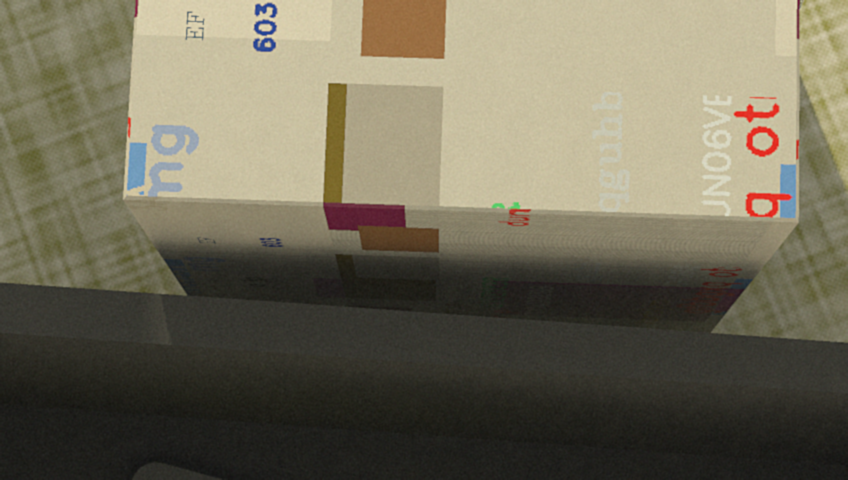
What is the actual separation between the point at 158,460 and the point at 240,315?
0.165 meters

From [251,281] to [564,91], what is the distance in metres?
0.133

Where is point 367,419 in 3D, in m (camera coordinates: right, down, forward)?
(-0.017, 0.054, 0.672)

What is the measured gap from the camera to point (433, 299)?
0.623m

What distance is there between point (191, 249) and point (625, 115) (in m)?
0.121

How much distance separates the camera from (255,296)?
0.629 m

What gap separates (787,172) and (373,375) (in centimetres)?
12.5

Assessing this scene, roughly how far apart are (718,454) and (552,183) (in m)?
0.219

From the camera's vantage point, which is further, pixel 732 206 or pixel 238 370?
pixel 238 370

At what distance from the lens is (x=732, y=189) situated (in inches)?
19.76

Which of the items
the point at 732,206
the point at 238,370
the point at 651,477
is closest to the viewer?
the point at 732,206

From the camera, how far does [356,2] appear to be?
0.511 metres

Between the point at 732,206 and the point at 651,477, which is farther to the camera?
the point at 651,477

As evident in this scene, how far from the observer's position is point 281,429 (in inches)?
27.72

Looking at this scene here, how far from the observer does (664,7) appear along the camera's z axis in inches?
20.08

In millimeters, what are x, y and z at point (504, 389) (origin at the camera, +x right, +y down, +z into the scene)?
(21, 38, 578)

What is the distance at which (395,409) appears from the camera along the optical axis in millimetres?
640

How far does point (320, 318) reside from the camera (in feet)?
1.777

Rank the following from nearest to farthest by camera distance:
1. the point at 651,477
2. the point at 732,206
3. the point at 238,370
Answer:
the point at 732,206
the point at 238,370
the point at 651,477

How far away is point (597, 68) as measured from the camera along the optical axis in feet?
1.665

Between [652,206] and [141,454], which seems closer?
[652,206]

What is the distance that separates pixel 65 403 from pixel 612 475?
17.0 cm

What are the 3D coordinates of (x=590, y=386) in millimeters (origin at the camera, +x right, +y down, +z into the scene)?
(41, 36, 560)
